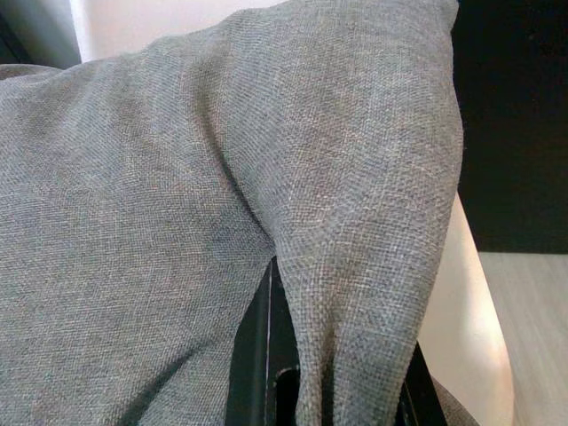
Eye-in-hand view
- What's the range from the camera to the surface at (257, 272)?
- 107 millimetres.
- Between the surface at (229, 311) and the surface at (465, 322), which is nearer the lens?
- The surface at (229, 311).
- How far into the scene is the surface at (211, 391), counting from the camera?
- 92 millimetres.
